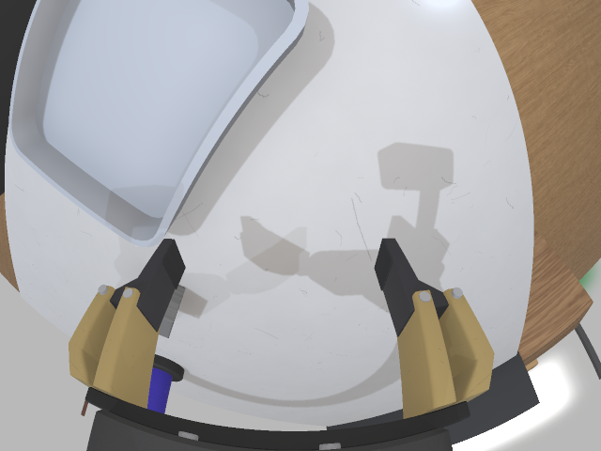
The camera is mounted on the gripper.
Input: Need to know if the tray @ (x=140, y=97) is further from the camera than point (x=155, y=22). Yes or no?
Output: yes
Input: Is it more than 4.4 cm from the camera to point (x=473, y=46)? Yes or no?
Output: yes
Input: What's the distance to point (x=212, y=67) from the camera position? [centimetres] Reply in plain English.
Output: 10.5 cm.
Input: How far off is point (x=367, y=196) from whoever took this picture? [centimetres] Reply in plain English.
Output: Depth: 15.8 cm.
